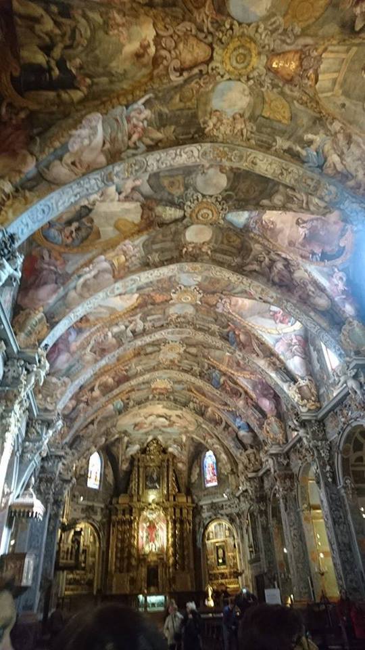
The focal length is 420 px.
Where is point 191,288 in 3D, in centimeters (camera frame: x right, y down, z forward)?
(31, -124, 1409)

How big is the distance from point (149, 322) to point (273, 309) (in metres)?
4.56

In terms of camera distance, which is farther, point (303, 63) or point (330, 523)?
point (330, 523)

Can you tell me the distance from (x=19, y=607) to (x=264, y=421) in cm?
1149

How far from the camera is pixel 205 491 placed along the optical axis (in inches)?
1145

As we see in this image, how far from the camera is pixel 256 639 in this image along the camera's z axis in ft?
6.30

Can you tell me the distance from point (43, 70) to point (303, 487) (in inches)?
656

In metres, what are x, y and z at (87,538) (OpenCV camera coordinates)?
(-6.09, 13.67, 26.91)

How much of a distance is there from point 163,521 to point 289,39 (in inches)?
1123

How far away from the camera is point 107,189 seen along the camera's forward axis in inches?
384

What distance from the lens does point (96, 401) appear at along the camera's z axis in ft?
62.8

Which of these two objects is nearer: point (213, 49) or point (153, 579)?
point (213, 49)

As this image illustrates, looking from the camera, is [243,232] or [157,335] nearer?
[243,232]

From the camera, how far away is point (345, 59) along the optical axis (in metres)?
7.47

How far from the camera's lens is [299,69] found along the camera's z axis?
7730 millimetres

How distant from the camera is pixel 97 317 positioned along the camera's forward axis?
45.8ft

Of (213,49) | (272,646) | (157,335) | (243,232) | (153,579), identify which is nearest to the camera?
(272,646)

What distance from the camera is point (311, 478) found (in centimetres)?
1733

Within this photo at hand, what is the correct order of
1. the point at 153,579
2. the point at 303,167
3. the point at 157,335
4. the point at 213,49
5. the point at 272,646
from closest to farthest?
1. the point at 272,646
2. the point at 213,49
3. the point at 303,167
4. the point at 157,335
5. the point at 153,579

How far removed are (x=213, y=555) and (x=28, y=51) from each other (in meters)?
28.8

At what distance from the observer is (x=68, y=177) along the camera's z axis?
8.28m

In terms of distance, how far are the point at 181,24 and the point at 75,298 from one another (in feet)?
22.4

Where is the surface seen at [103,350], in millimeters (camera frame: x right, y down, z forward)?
(-2967, 947, 15680)
